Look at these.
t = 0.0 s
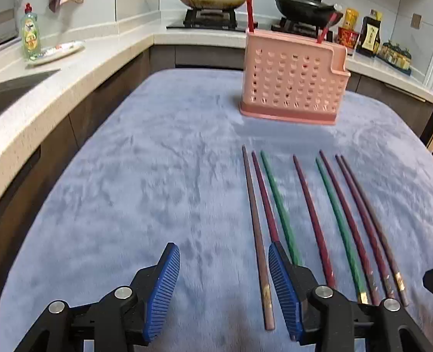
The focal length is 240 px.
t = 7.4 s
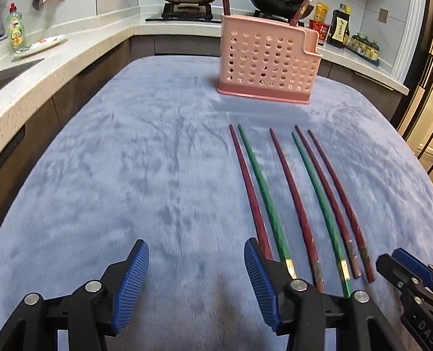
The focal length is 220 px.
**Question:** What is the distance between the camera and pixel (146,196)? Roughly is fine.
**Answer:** roughly 21 cm

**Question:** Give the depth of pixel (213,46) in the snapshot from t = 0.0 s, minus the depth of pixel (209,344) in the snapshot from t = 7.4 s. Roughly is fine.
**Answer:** 61 cm

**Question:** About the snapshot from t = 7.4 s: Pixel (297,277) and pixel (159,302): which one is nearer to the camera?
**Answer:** pixel (159,302)

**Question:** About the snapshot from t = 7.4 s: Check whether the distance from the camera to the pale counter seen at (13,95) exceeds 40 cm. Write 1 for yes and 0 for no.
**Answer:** 0

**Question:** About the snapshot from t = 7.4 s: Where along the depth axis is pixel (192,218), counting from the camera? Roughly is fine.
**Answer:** roughly 20 cm

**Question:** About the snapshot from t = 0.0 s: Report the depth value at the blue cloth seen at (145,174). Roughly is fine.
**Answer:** roughly 28 cm

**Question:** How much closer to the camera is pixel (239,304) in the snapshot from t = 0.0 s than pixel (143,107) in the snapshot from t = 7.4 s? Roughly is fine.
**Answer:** 15 cm

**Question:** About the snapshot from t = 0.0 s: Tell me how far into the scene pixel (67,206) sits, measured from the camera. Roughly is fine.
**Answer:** roughly 24 cm

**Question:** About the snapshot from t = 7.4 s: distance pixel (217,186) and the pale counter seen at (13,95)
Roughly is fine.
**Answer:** roughly 34 cm

